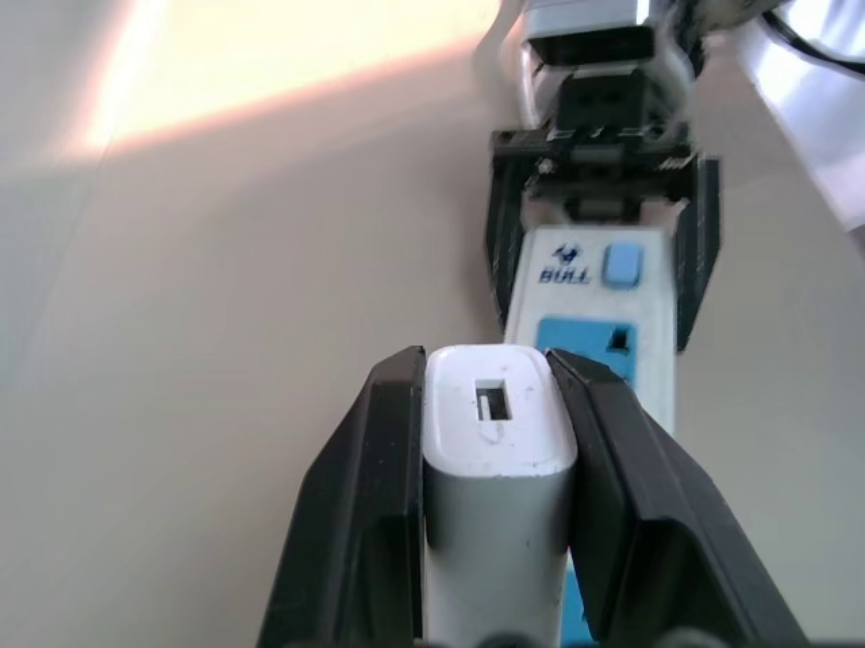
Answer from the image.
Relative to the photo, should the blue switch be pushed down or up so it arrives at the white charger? Down.
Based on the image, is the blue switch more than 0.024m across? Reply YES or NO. NO.
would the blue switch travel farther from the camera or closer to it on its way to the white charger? Closer.
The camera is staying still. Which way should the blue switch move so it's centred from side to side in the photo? Left.
